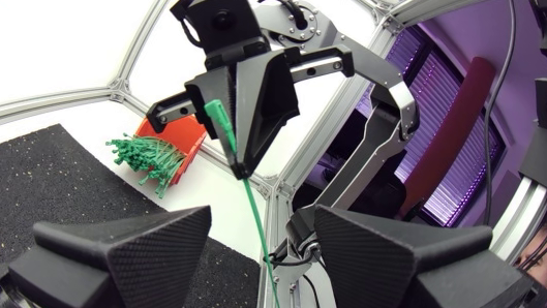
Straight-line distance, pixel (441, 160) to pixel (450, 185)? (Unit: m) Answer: 0.864 meters
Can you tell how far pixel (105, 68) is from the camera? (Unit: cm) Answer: 61.9 centimeters
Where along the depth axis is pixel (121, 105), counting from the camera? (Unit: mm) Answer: 711 millimeters
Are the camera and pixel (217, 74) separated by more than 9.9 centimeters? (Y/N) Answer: Y
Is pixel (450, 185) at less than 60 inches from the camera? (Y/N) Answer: N
